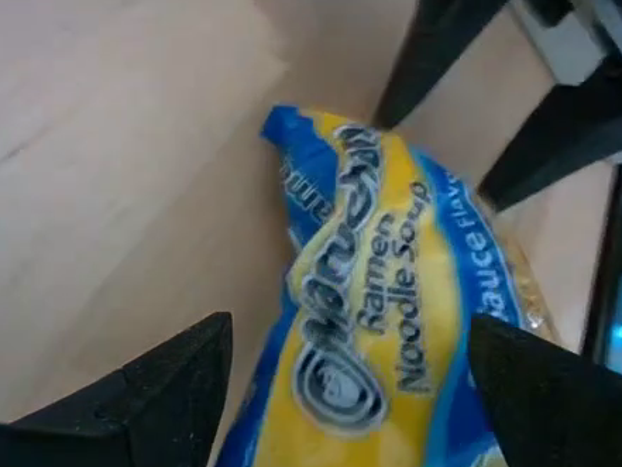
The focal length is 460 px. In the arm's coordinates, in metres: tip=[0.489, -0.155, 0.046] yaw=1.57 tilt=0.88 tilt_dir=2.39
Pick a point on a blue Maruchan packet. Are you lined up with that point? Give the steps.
Blue Maruchan packet: at (360, 426)
Where the gripper would land if it went straight down: (324, 331)
Gap right in the picture: about 0.009 m
Gap up in the picture: about -0.024 m
Picture right, in the arm's axes = (cos(yaw), sin(yaw)) = (cos(1.57), sin(1.57)) = (0.001, 1.000)
Picture up, in the arm's axes = (-sin(yaw), cos(yaw)) = (-1.000, 0.001)
Move = gap right * picture right + gap up * picture up = 0.009 * (0.001, 1.000) + (-0.024) * (-1.000, 0.001) = (0.024, 0.009) m
New position = tip + move = (0.489, -0.155) + (0.024, 0.009) = (0.513, -0.146) m
Length of the move = sqrt(0.024^2 + 0.009^2) = 0.026 m
Lined up (within 0.02 m)? 0.026 >= 0.02, so no
